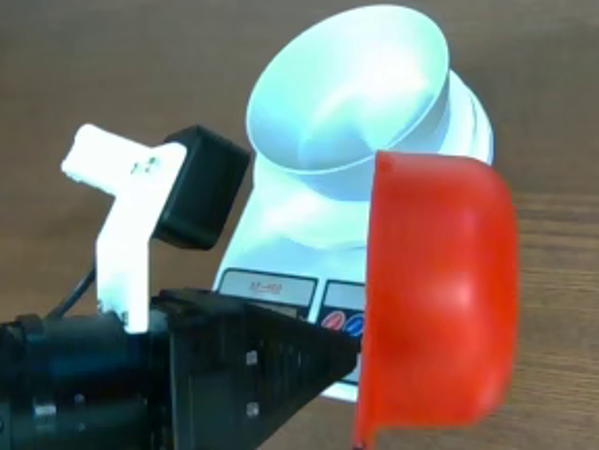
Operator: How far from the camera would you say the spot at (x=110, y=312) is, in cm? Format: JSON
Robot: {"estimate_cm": 25.9}
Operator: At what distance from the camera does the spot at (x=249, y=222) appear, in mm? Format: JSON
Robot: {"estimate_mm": 436}
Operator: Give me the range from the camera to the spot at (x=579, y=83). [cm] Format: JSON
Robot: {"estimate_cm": 40.7}
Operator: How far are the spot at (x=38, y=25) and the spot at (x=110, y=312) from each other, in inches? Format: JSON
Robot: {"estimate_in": 24.3}
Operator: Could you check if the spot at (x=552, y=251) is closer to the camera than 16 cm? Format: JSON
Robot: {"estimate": false}
